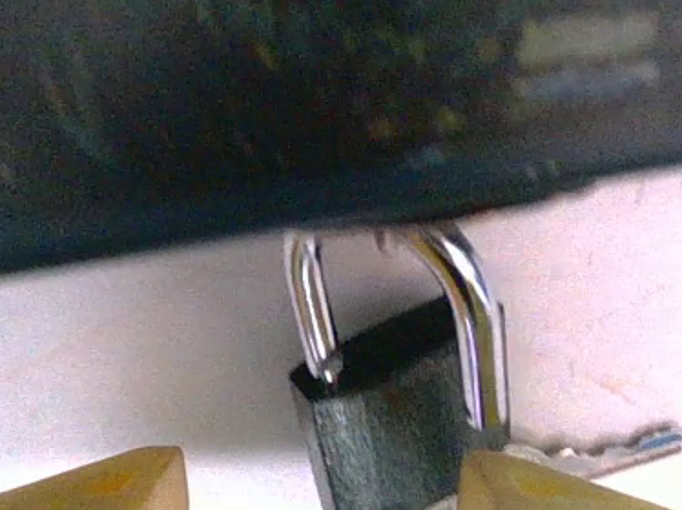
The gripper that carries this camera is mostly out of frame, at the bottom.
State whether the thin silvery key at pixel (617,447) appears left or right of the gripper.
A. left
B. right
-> B
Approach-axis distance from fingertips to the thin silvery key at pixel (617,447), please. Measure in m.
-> 0.025 m.
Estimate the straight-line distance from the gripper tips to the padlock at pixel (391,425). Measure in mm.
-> 15 mm.
